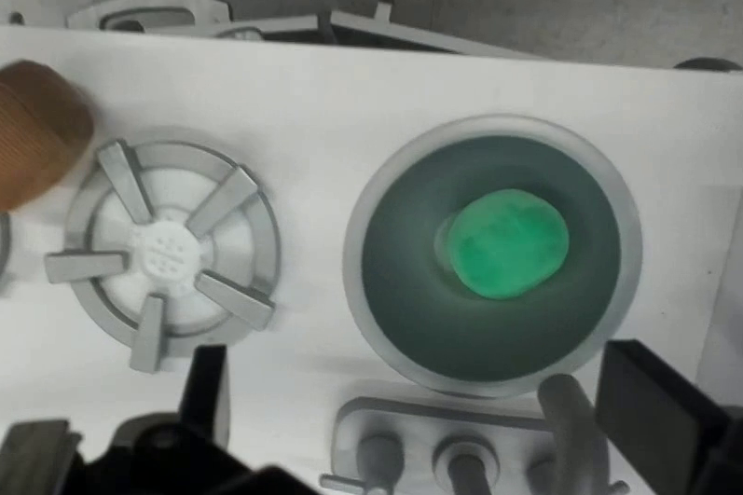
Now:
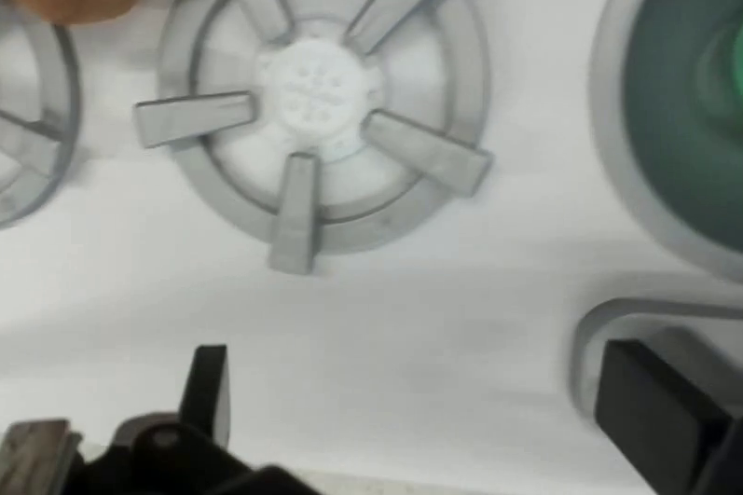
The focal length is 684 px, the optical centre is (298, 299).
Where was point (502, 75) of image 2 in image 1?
[289, 250]
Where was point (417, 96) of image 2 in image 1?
[234, 260]
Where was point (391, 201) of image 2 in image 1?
[216, 326]
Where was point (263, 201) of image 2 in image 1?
[131, 319]
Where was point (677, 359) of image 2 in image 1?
[392, 440]
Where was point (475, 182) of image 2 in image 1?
[265, 321]
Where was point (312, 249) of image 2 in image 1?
[160, 355]
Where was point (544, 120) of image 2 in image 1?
[316, 281]
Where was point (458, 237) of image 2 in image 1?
[263, 350]
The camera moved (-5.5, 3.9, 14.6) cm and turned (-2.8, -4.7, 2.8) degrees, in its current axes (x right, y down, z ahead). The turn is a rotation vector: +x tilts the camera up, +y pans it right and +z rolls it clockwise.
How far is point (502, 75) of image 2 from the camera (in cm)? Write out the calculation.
In image 1: (289, 250)
Lens distortion: small
Corrected for the turn = (289, 250) rotated by (2.8, 4.7, -2.8) degrees = (342, 215)
Disparity in x = 342 - 502 = -160 px
Pixels from centre = 342 - 298 = 44 px
Depth = (focal length * move right - pixels from centre * move ahead) / disparity = (684 * (-5.5) - 44 * 14.6) / (-160) = (-3762 - 642.4) / (-160) = -4404.4 / (-160) = 27.5 cm
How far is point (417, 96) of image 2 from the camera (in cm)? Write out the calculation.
In image 1: (234, 260)
Lens distortion: small
Corrected for the turn = (234, 260) rotated by (2.8, 4.7, -2.8) degrees = (288, 228)
Disparity in y = 228 - 96 = 132 px
Pixels from centre = 228 - 299 = -71 px
Depth = (focal length * move down - pixels from centre * move ahead) / disparity = (684 * 3.9 - (-71) * 14.6) / 132 = (2667.6 - (-1036.6)) / 132 = 3704.2 / 132 = 28.1 cm
